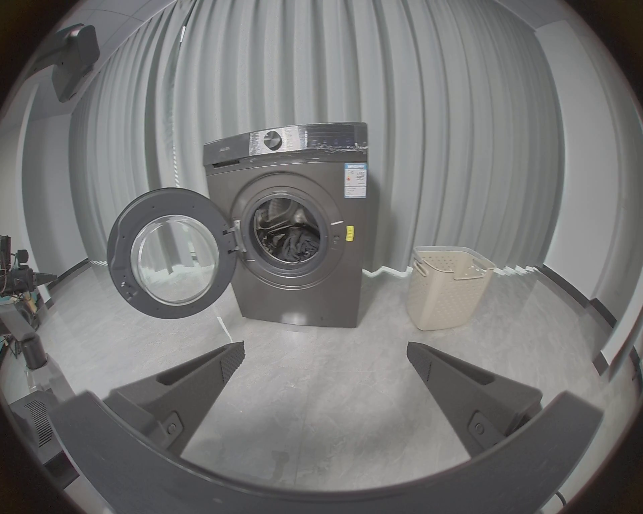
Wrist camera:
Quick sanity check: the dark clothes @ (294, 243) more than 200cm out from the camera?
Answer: nope
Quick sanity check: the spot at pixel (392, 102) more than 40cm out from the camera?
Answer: yep
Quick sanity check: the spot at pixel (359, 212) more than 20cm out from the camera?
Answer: yep
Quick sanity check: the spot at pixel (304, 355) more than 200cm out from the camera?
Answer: nope
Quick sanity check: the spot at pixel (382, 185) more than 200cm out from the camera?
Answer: nope
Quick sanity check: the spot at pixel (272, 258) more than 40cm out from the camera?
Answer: yep
